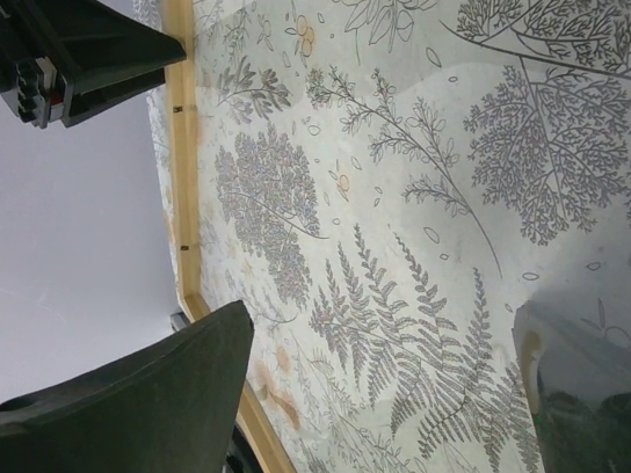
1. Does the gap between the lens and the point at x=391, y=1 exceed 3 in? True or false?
true
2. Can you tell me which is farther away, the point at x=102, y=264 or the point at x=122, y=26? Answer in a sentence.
Seen from the camera, of the point at x=102, y=264 and the point at x=122, y=26 the further one is the point at x=102, y=264.
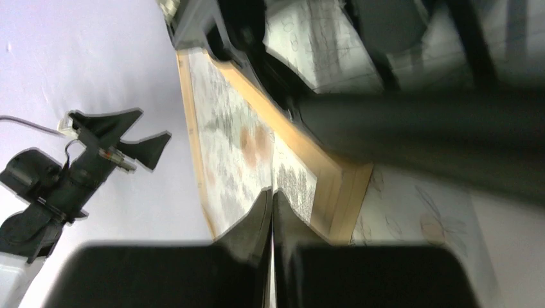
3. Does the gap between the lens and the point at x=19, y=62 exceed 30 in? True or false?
false
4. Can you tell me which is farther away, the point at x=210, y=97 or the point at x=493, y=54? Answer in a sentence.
Seen from the camera, of the point at x=210, y=97 and the point at x=493, y=54 the further one is the point at x=210, y=97.
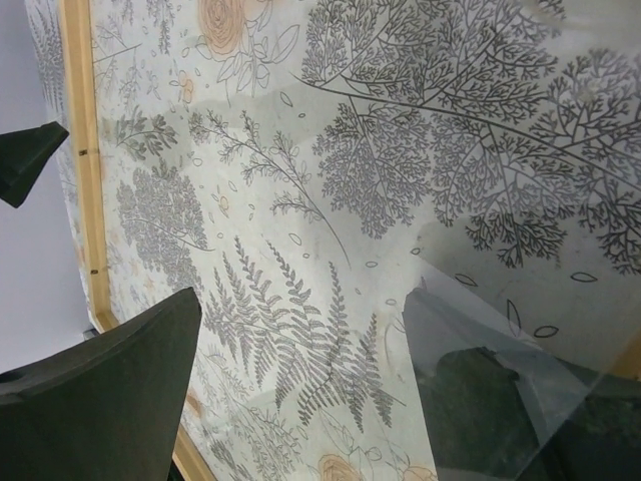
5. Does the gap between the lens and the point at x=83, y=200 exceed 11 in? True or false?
true
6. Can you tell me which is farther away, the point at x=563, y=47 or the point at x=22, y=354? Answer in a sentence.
Seen from the camera, of the point at x=563, y=47 and the point at x=22, y=354 the further one is the point at x=22, y=354.
